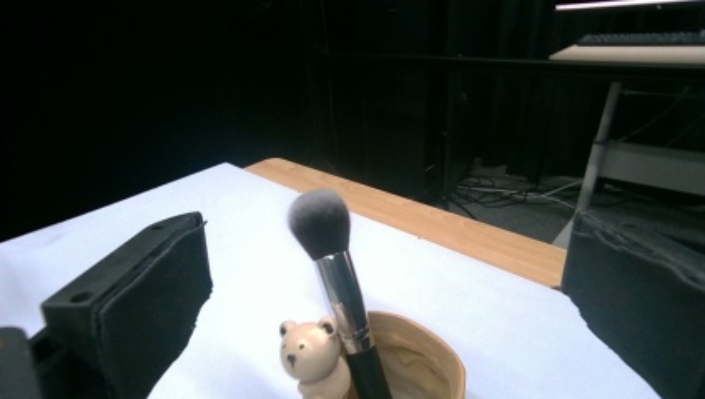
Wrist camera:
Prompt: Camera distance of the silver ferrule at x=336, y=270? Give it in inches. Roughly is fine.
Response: Its depth is about 7 inches.

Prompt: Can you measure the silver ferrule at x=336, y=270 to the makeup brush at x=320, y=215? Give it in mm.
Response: Roughly 29 millimeters in a straight line.

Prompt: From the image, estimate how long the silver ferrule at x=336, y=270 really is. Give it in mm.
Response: It's about 49 millimeters long.

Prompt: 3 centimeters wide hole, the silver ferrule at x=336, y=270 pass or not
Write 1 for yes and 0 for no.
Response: 1

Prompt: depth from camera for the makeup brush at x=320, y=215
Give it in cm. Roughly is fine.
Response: Estimated at 18 centimeters.

